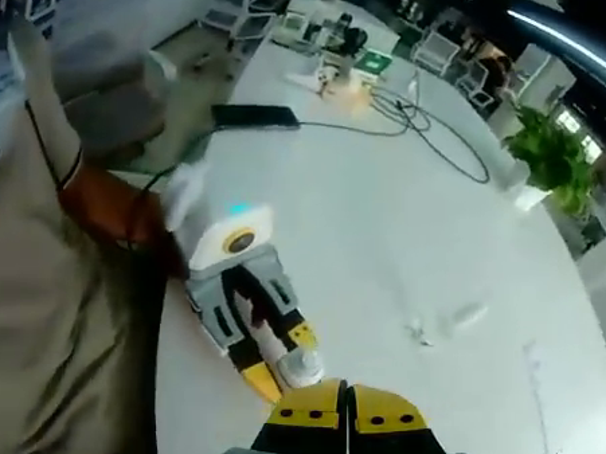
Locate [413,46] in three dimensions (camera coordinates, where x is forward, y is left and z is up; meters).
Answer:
(3.609, -1.567, 2.894)

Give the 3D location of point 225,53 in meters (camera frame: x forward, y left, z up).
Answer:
(2.321, 0.815, 1.660)

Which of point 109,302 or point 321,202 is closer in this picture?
point 109,302

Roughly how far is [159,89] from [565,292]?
5.282 feet

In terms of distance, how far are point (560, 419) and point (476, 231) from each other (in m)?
0.46

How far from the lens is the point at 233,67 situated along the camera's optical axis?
2155 mm

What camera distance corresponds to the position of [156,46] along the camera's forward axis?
2.15 metres

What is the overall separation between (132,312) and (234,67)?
242.4 centimetres

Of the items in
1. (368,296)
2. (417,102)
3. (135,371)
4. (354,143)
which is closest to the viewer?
(135,371)

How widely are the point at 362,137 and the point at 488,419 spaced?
58.7 centimetres

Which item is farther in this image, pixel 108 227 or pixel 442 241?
pixel 442 241

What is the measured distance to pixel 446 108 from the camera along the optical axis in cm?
108.6

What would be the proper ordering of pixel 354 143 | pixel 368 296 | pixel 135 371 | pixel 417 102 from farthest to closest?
pixel 417 102, pixel 354 143, pixel 368 296, pixel 135 371

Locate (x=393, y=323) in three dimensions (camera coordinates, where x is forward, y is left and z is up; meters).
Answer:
(0.334, -0.111, -0.121)

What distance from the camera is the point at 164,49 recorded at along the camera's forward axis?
6.973 feet

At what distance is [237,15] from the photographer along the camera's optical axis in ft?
5.68

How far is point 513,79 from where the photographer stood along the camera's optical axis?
3.26m

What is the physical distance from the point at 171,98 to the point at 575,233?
13.976 feet

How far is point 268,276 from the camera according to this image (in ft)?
0.81

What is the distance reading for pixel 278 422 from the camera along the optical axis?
71 millimetres

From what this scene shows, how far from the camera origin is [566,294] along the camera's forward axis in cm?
55.0

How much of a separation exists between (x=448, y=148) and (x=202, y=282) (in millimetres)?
800

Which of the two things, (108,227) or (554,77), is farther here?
(554,77)
